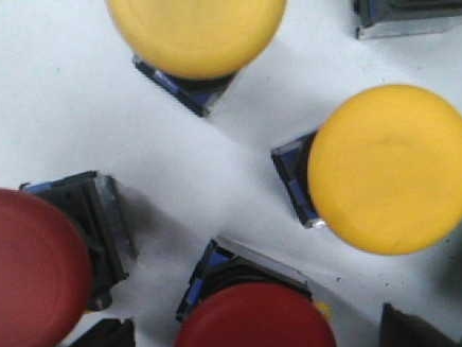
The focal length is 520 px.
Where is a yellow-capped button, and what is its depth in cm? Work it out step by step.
Position in the image: (394, 158)
Opposite edges: (333, 231), (454, 109)
Size in pixels = sqrt((454 - 333)**2 + (231 - 109)**2) = 172 px
True size ~ 3.8 cm
Distance from the camera = focal length * true size / size in pixels = 520 * 3.8 / 172 = 11.5 cm
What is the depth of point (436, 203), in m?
0.117
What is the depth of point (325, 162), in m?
0.115
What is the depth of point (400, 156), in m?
0.115
